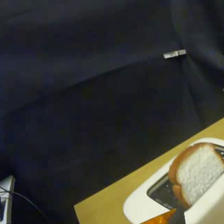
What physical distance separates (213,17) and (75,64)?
1.896 feet

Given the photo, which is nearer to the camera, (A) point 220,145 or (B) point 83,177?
(A) point 220,145

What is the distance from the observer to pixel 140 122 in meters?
1.004

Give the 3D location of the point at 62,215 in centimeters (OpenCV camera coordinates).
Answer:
(-30.1, 51.8, 98.3)

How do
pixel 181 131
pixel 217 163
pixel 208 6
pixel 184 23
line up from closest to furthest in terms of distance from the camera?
pixel 217 163, pixel 208 6, pixel 184 23, pixel 181 131

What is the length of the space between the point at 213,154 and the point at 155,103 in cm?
71.9

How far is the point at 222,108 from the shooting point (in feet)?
3.223

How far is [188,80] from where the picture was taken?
3.363 ft

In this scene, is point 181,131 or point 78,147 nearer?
point 78,147

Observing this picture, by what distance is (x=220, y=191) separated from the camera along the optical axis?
0.847ft

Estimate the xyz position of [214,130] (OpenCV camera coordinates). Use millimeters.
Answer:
(328, 69, 675)

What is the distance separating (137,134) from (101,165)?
0.224m

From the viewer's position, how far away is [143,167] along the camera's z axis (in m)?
0.665

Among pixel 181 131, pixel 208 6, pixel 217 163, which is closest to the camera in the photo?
pixel 217 163

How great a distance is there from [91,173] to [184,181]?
0.761 meters

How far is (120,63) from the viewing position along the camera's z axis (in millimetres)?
926

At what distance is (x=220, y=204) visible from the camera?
257mm

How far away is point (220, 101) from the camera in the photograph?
38.54 inches

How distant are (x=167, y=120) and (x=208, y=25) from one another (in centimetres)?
51.9

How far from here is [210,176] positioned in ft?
0.928

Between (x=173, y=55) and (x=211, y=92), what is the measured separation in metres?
0.272

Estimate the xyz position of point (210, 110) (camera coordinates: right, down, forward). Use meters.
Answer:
(0.470, -0.007, 1.018)

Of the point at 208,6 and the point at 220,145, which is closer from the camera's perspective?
the point at 220,145
